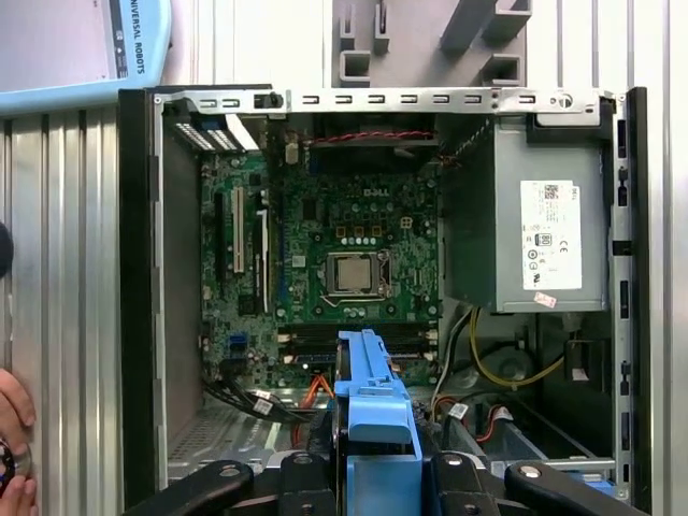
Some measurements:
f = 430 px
Q: Checking: how far is point (286, 104) from point (361, 44), in inches? A rough figure will do. Return JSON.
A: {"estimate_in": 8}
Q: Taking point (286, 104) as the reference, how far behind it is point (47, 476) in depth, in inches? A rough figure will do. Return JSON.
A: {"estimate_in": 7}
Q: What's the camera's distance to point (181, 97), in inches? A rough figure will do. Return JSON.
A: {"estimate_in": 11}
Q: Judging from the image, how far is point (325, 307) from point (47, 476), in inches? A rough figure will do. Return JSON.
A: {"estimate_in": 14}
Q: camera to point (323, 384) distance pls
Give it in inches. A rough figure will do. Return JSON.
A: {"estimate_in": 16}
Q: Straight-line distance, point (108, 96) to point (323, 384), in inches? A rough figure will do. Return JSON.
A: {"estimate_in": 14}
